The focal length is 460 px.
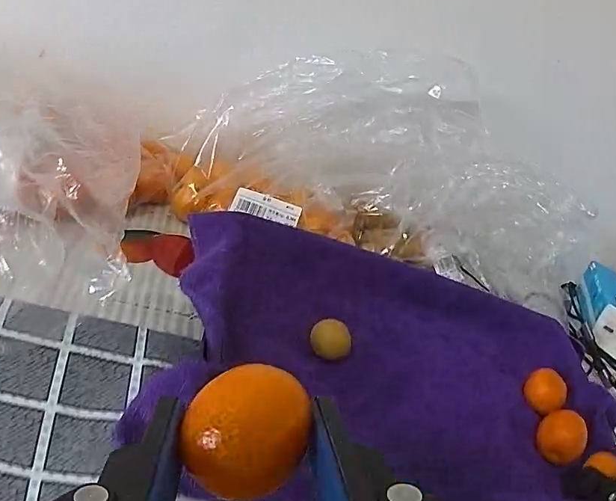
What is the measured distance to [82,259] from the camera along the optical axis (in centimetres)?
25.4

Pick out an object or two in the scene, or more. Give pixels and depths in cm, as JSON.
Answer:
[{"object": "small greenish fruit", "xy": [331, 340], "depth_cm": 28.7}, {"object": "purple towel", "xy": [416, 371], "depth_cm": 32.0}]

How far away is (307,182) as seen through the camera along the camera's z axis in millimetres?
412

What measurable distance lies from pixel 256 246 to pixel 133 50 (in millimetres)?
230

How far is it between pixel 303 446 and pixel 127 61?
1.314 feet

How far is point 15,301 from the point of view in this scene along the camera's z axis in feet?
0.75

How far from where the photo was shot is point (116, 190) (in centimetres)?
29.2

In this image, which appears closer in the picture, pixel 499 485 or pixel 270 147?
pixel 499 485

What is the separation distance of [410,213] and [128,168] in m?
0.26

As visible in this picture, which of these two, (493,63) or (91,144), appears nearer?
(91,144)

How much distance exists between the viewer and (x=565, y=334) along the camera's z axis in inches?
15.28

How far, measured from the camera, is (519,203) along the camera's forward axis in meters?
0.44

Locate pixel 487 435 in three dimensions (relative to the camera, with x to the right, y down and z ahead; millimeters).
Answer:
(131, 126, 290)

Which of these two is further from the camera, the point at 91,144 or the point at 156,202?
the point at 156,202

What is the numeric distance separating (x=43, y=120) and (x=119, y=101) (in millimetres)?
128

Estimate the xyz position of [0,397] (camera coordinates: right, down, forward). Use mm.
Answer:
(-154, 73, 186)

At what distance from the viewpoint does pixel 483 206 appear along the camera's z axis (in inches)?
17.48

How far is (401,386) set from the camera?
11.86 inches
